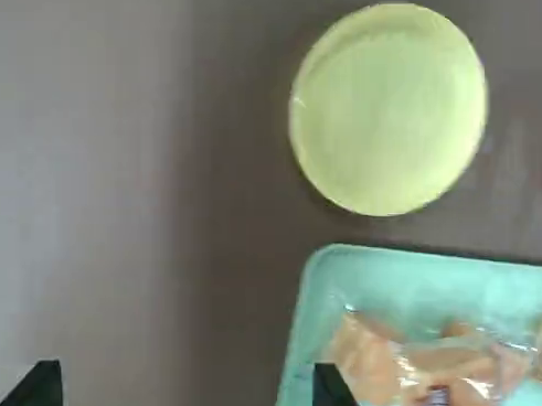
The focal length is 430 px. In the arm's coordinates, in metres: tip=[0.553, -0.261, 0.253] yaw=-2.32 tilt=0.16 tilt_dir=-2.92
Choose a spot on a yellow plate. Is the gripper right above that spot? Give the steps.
Yellow plate: pixel (389, 105)
Where the gripper would land: (171, 226)
Offset right in the picture: about 0.203 m
Offset up in the picture: about 0.109 m
Picture right, in the arm's axes = (cos(yaw), sin(yaw)) = (cos(-2.32), sin(-2.32)) = (-0.681, -0.732)
Picture up, in the arm's axes = (-sin(yaw), cos(yaw)) = (0.732, -0.681)
Move = offset right * picture right + offset up * picture up = 0.203 * (-0.681, -0.732) + 0.109 * (0.732, -0.681) = (-0.058, -0.223) m
Goal = tip + move = (0.553, -0.261) + (-0.058, -0.223) = (0.495, -0.484) m
Distance to move = sqrt((-0.058)^2 + (-0.223)^2) = 0.230 m
Lined up (within 0.02 m)? 0.230 >= 0.02, so no
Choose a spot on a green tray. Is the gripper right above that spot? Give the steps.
Green tray: pixel (417, 290)
Where the gripper would land: (171, 226)
Offset right in the picture: about 0.253 m
Offset up in the picture: about -0.077 m
Picture right, in the arm's axes = (cos(yaw), sin(yaw)) = (cos(-2.32), sin(-2.32)) = (-0.681, -0.732)
Picture up, in the arm's axes = (-sin(yaw), cos(yaw)) = (0.732, -0.681)
Move = offset right * picture right + offset up * picture up = 0.253 * (-0.681, -0.732) + (-0.077) * (0.732, -0.681) = (-0.229, -0.133) m
Goal = tip + move = (0.553, -0.261) + (-0.229, -0.133) = (0.324, -0.394) m
Distance to move = sqrt((-0.229)^2 + (-0.133)^2) = 0.265 m
Lined up (within 0.02 m)? 0.265 >= 0.02, so no
